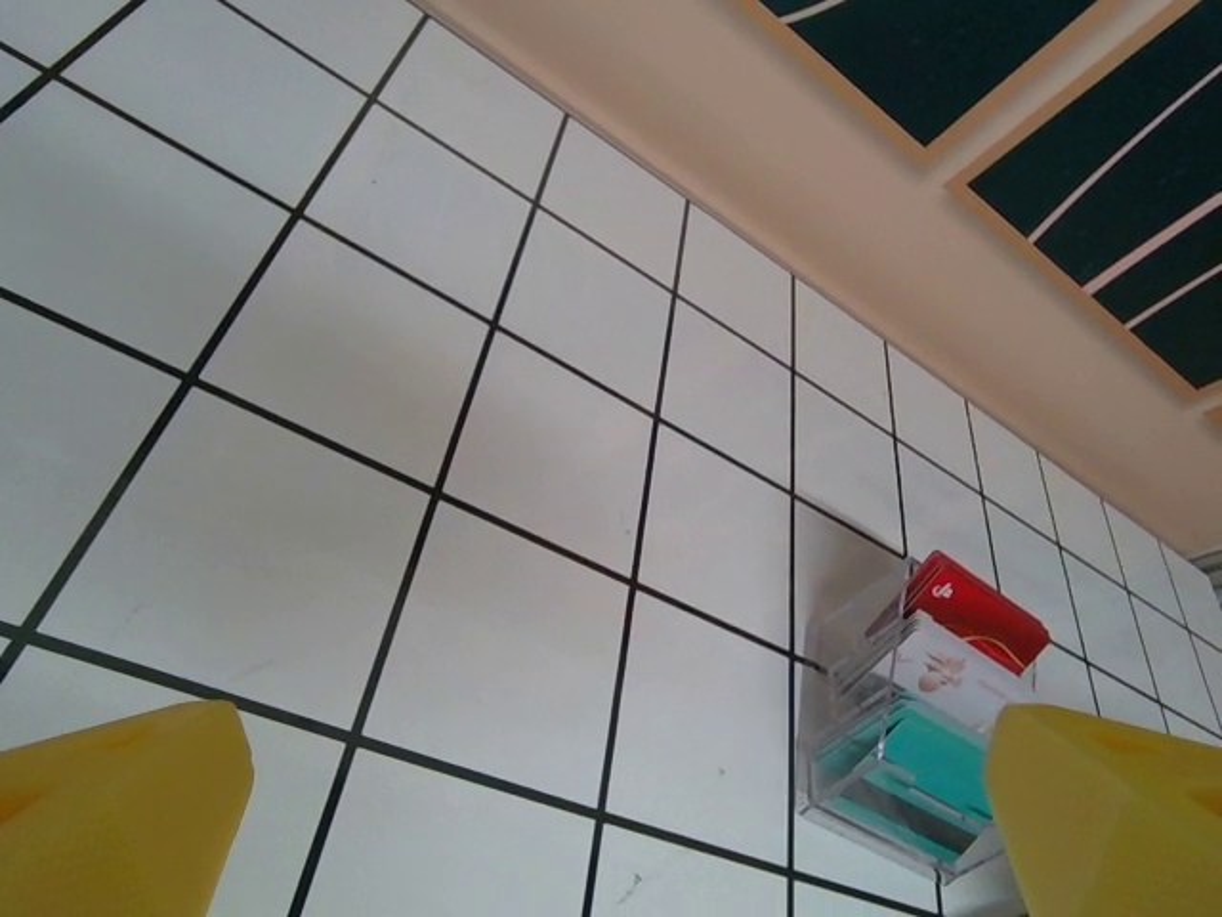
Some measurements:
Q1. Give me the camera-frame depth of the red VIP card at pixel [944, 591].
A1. 36.1 cm or so.

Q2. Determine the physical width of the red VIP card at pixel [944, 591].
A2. That'd be about 3.0 cm.

